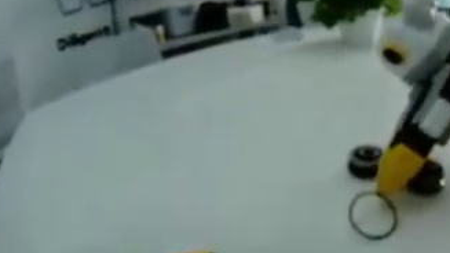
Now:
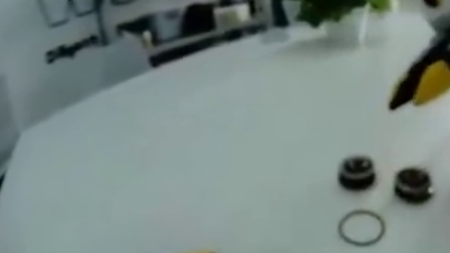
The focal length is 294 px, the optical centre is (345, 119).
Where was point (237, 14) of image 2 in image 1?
[250, 15]
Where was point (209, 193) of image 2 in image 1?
[214, 178]
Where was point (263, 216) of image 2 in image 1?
[268, 204]
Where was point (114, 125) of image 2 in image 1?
[122, 111]
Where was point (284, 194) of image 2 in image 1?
[290, 183]
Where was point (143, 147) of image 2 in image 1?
[149, 132]
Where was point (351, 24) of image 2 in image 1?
[365, 25]
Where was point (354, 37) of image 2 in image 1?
[368, 39]
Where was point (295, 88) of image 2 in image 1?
[306, 85]
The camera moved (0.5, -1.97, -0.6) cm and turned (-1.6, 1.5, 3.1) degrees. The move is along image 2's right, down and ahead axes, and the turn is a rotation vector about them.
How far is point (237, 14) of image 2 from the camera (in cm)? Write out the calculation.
Same point in image 1: (250, 15)
Lens distortion: too large to triangulate
Depth by eye ~ 250.5 cm
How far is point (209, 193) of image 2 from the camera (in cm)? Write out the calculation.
Same point in image 1: (214, 178)
Lens distortion: too large to triangulate
Depth by eye ~ 31.9 cm
